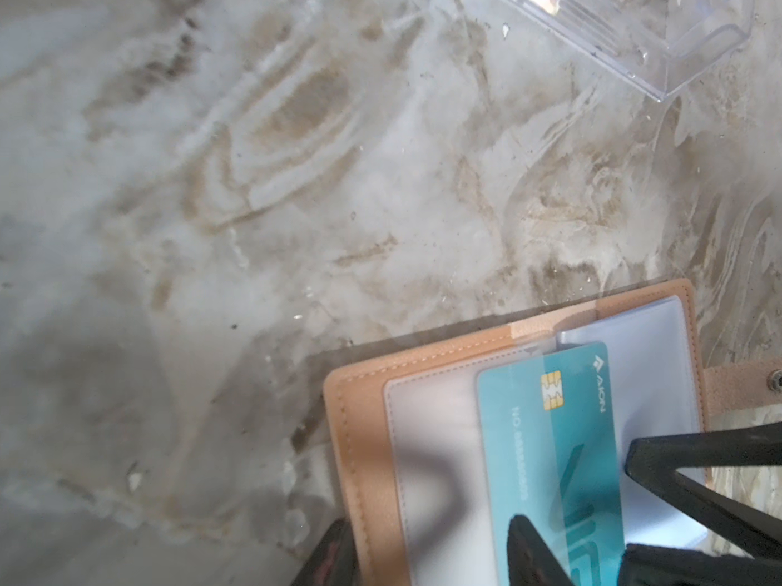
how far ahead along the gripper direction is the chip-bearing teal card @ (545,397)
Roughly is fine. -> 4 cm
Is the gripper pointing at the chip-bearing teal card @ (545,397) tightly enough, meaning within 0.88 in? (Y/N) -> N
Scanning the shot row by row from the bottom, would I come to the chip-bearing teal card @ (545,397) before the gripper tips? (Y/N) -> N
